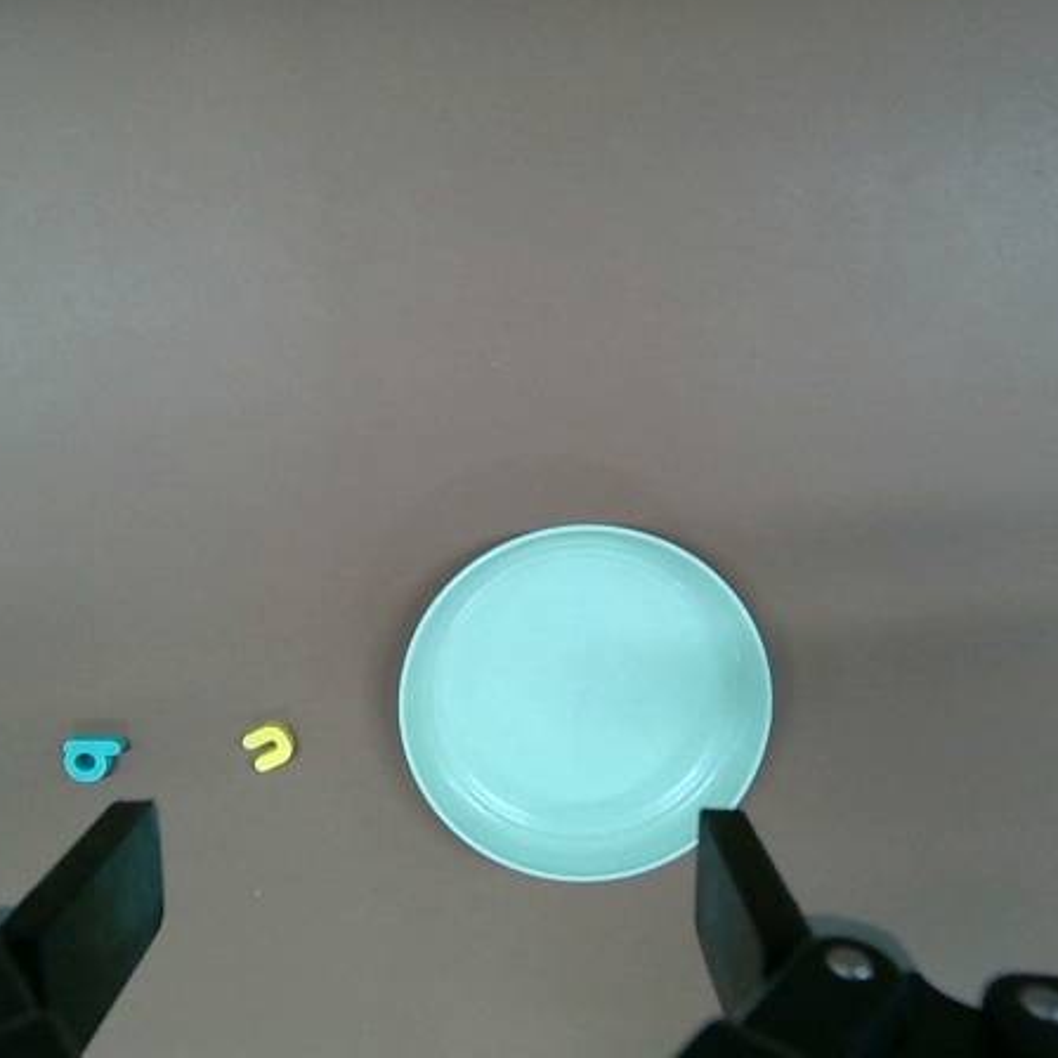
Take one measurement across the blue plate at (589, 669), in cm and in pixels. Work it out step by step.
Actual size ≈ 19.8 cm
Edges: (456, 830), (715, 571)
Size in the image = sqrt((715 - 456)^2 + (830 - 571)^2) = 366 px
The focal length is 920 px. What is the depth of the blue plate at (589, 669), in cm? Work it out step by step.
Distance from the camera = focal length * actual size / size in the image = 920 * 19.8 / 366 = 49.8 cm
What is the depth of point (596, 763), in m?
0.509
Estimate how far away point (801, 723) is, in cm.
51.0
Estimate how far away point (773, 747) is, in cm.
51.2
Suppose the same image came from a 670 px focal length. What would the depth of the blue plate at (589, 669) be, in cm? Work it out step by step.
Distance from the camera = focal length * actual size / size in the image = 670 * 19.8 / 366 = 36.2 cm
